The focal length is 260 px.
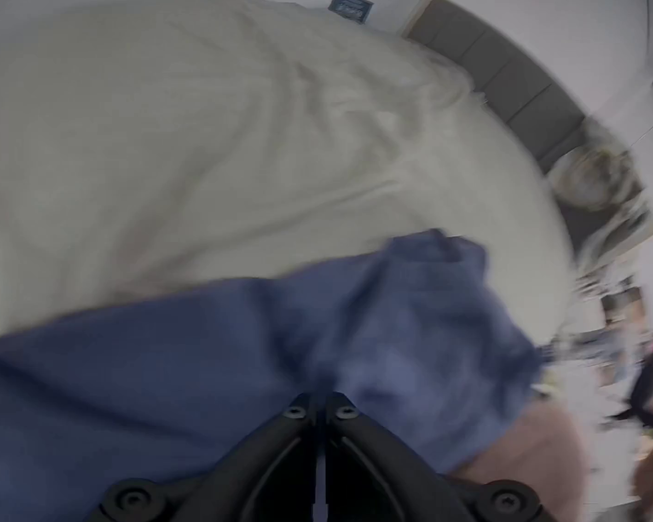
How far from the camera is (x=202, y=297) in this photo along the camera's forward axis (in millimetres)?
120

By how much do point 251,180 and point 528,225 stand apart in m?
0.516

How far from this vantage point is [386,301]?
0.156 m

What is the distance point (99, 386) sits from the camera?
82mm

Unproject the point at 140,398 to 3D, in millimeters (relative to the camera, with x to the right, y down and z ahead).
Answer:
(-87, 63, 90)

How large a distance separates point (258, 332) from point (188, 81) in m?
0.247

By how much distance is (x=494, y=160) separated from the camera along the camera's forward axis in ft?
1.520

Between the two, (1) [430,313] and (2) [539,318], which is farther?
(2) [539,318]

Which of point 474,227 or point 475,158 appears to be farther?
point 475,158

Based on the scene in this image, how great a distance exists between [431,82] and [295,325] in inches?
27.59

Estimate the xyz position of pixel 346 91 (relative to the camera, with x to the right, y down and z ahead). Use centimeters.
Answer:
(2.7, -22.2, 29.7)

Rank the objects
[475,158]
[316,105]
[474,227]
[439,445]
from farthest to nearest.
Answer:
1. [475,158]
2. [474,227]
3. [316,105]
4. [439,445]

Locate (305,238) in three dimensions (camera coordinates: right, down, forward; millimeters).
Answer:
(-14, -15, 177)

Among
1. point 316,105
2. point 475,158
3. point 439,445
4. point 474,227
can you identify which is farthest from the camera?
point 475,158

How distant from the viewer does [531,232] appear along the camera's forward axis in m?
0.416

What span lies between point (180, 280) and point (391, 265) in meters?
0.130

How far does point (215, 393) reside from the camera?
10.7 centimetres

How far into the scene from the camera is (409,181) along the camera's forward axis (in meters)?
0.266

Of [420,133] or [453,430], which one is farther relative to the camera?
[420,133]

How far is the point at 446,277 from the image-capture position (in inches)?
6.97

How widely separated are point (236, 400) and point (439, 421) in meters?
0.126

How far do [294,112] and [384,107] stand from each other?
0.511ft

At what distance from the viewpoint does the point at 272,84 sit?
24.1 cm
